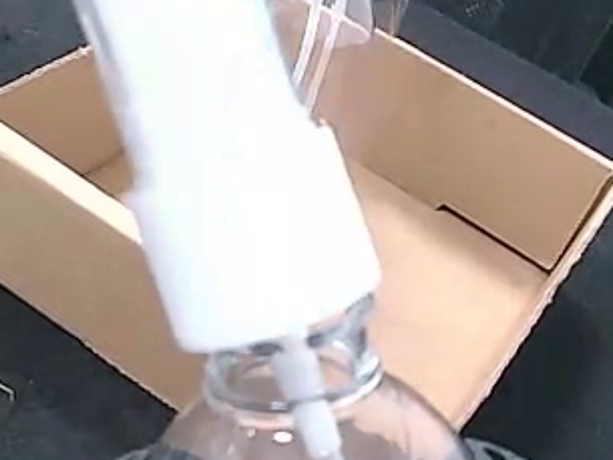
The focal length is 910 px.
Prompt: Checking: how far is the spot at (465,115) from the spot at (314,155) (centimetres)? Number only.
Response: 23.4

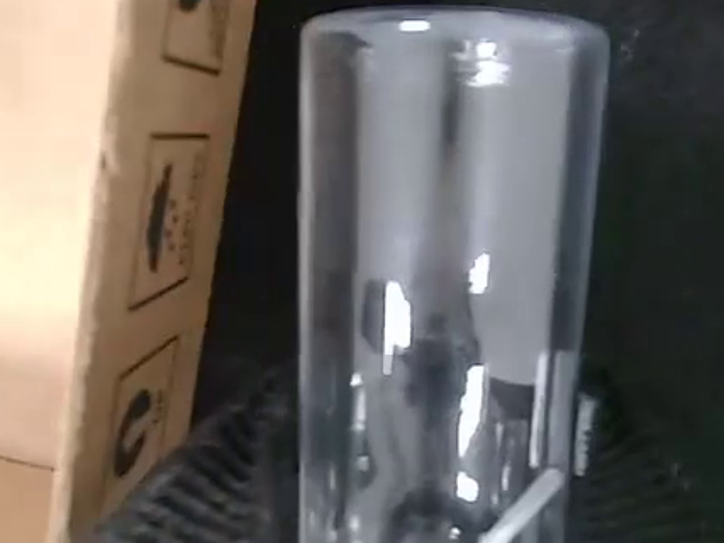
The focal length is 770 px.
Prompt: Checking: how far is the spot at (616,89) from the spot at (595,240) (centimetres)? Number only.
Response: 2.5

